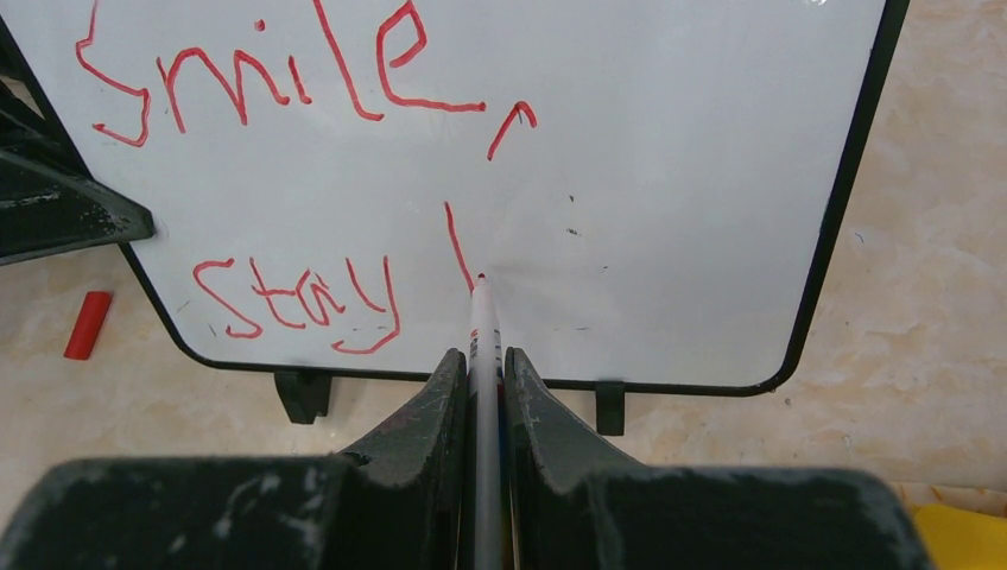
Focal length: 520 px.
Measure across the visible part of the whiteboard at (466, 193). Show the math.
Physical span ≈ 28.0 cm
Edge pixels: (121, 193), (830, 193)
Apparent span = 830 - 121 = 709 px
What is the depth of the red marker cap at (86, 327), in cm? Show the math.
Physical span ≈ 4.2 cm
Edge pixels: (75, 358), (101, 291)
Apparent span = √((101 - 75)² + (358 - 291)²) = 72 px
Distance = focal length × physical span / apparent span = 520 × 4.2 / 72 = 30.3 cm
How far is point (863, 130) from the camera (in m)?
0.158
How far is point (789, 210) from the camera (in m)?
0.176
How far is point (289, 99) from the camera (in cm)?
18.4
